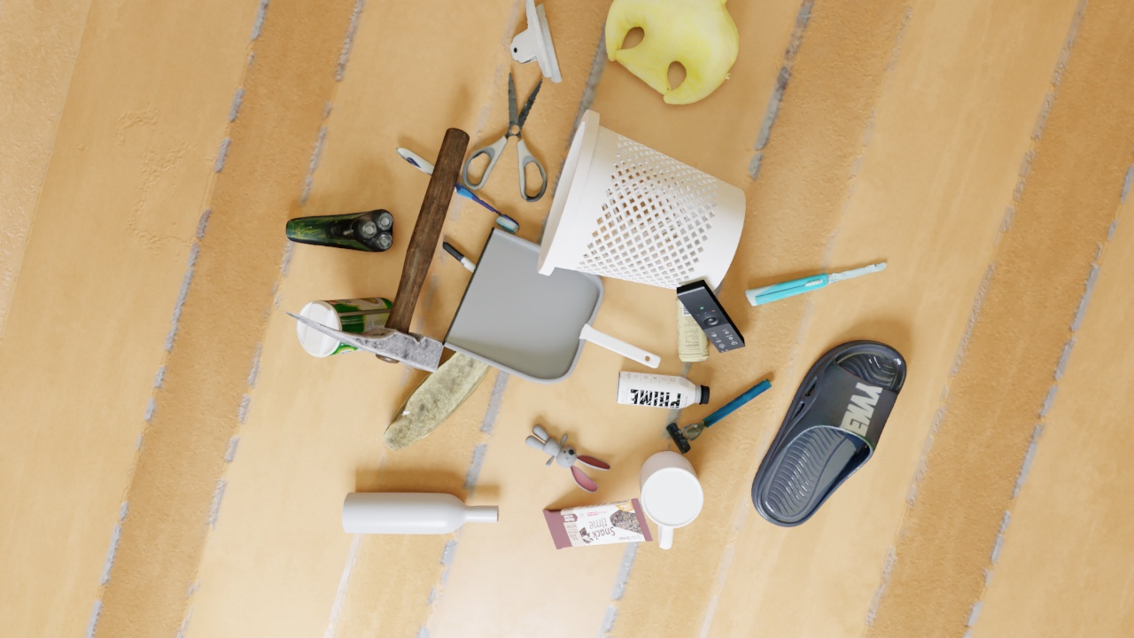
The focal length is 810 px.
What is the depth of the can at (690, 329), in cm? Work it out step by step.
Opposite edges: (679, 299), (682, 361)
Real size across the view ≈ 7.8 cm
Size in pixels = √((682 - 679)² + (361 - 299)²) = 62 px
Distance from the camera = focal length · real size / size in pixels = 810 · 7.8 / 62 = 101.9 cm
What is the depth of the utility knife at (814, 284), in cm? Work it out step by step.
Opposite edges: (747, 299), (886, 264)
Real size across the view ≈ 18.1 cm
Size in pixels = √((886 - 747)² + (299 - 264)²) = 143 px
Distance from the camera = focal length · real size / size in pixels = 810 · 18.1 / 143 = 102.5 cm
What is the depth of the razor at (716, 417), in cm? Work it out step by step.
Opposite edges: (678, 449), (768, 379)
Real size across the view ≈ 14.6 cm
Size in pixels = √((768 - 678)² + (449 - 379)²) = 114 px
Distance from the camera = focal length · real size / size in pixels = 810 · 14.6 / 114 = 103.7 cm
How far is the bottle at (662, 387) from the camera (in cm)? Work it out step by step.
Opposite edges: (617, 386), (709, 395)
Real size across the view ≈ 11.7 cm
Size in pixels = √((709 - 617)² + (395 - 386)²) = 92 px
Distance from the camera = focal length · real size / size in pixels = 810 · 11.7 / 92 = 103.0 cm
